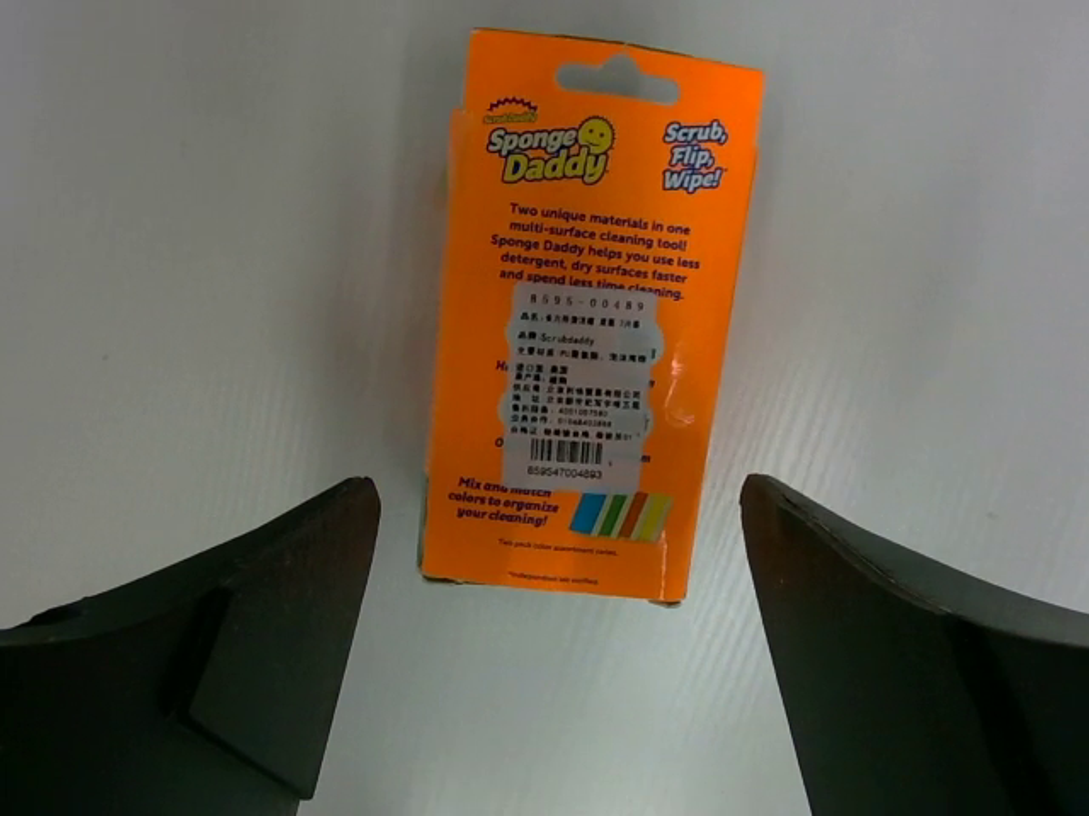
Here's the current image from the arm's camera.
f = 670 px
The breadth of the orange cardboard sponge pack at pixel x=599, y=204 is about 6.7 centimetres.
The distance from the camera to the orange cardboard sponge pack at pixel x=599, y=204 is 15.0 centimetres.
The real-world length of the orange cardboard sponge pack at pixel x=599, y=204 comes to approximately 12.7 centimetres.
